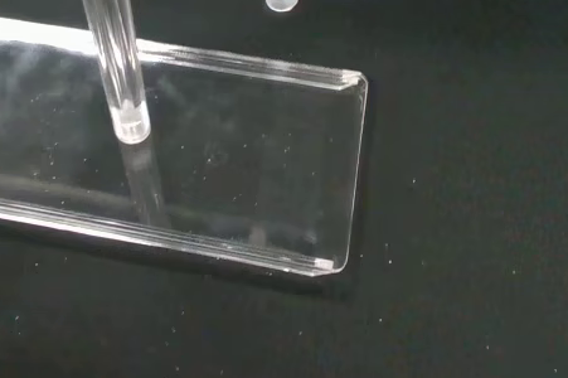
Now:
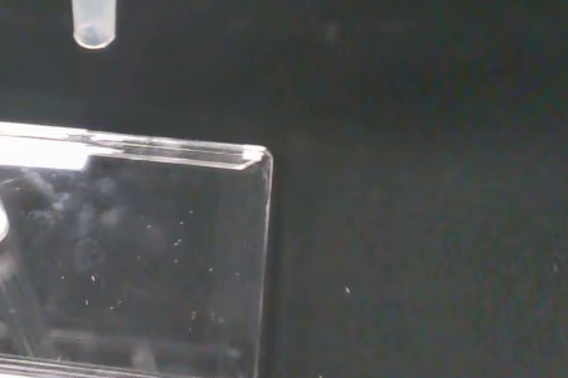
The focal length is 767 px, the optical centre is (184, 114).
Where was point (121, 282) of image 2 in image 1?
[240, 178]
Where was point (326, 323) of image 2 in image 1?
[405, 219]
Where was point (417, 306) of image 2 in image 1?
[481, 211]
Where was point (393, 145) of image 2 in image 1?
[474, 74]
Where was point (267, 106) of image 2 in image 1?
[366, 34]
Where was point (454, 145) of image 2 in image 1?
[528, 77]
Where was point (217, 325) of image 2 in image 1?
[316, 216]
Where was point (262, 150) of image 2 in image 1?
[358, 75]
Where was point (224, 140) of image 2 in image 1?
[325, 64]
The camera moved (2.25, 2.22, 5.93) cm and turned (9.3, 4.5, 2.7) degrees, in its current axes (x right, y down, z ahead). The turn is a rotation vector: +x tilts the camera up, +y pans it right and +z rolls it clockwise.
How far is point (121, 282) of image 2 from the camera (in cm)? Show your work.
Match in image 1: (240, 178)
Lens distortion: small
Without the rotation = (240, 178) rotated by (-9.3, -4.5, -2.7) degrees = (186, 304)
Shift in x = 186 - 121 = 65 px
Pixels from centre = 186 - 184 = 2 px
Depth = (focal length * move right - pixels from centre * move ahead) / shift = (767 * 2.25 - 2 * 5.93) / 65 = (1725.75 - 11.86) / 65 = 1713.89 / 65 = 26.4 cm
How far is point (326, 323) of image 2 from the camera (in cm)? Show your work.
Match in image 1: (405, 219)
Lens distortion: small
Without the rotation = (405, 219) rotated by (-9.3, -4.5, -2.7) degrees = (355, 337)
Shift in x = 355 - 326 = 29 px
Pixels from centre = 355 - 184 = 171 px
Depth = (focal length * move right - pixels from centre * move ahead) / shift = (767 * 2.25 - 171 * 5.93) / 29 = (1725.75 - 1014.03) / 29 = 711.72 / 29 = 24.5 cm
